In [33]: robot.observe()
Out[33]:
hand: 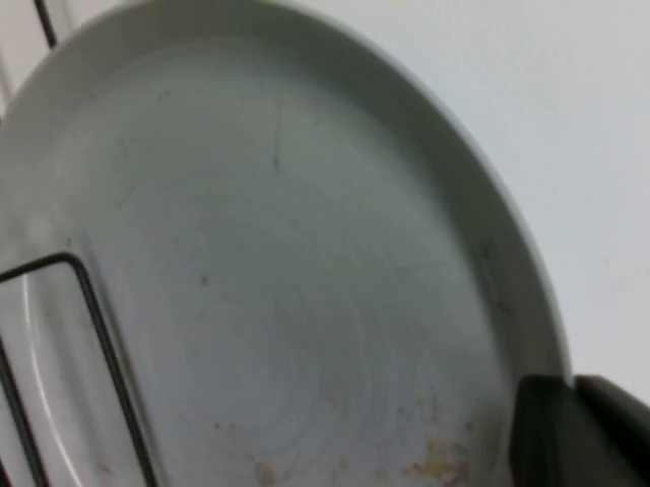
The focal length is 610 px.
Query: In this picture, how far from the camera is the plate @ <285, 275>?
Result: I'd say 17.3cm.
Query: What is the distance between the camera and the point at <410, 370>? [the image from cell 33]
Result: It's roughly 15.8cm from the lens.
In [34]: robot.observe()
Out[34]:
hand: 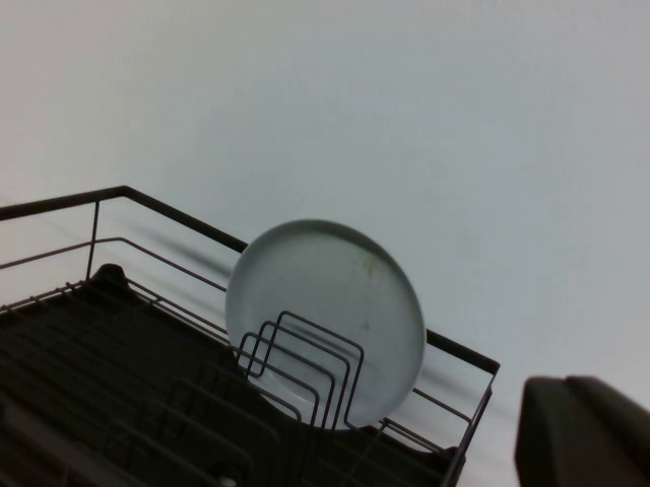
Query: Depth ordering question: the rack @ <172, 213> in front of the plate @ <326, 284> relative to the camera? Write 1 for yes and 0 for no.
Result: 0
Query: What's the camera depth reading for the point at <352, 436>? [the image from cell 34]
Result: It's about 54.6cm away.
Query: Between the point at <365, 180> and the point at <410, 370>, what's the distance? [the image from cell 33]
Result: 5.2cm or so.
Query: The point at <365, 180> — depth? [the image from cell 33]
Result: It's roughly 16.5cm from the lens.
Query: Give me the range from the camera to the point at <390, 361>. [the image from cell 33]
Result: I'd estimate 16.0cm.
